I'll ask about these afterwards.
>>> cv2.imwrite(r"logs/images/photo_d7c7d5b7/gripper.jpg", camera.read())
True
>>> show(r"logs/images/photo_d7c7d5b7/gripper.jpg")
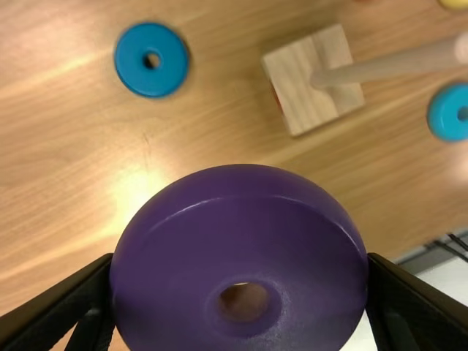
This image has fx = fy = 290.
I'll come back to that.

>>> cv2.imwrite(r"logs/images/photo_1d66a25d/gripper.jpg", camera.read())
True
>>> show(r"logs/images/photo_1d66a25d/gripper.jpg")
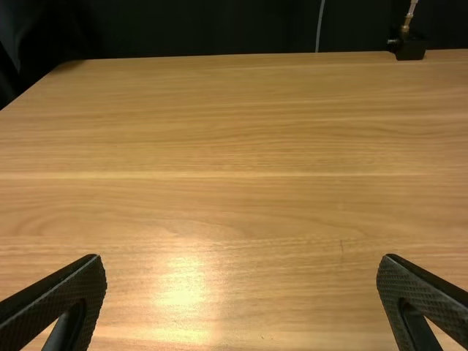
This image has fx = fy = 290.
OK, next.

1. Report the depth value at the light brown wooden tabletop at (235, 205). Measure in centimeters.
28.2
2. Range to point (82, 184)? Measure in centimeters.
31.6
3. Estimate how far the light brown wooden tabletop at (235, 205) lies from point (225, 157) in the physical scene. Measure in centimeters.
7.5
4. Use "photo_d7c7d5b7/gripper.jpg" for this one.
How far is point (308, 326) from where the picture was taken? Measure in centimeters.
8.2
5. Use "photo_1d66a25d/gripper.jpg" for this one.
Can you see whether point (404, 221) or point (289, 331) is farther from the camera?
point (404, 221)
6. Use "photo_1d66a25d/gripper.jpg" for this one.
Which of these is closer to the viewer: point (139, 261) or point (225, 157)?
point (139, 261)
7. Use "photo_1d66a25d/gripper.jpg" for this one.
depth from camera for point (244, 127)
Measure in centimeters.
38.1
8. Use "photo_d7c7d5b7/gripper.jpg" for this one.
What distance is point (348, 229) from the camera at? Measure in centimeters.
7.5
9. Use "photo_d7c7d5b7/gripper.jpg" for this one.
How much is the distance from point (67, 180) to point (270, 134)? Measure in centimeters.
21.5
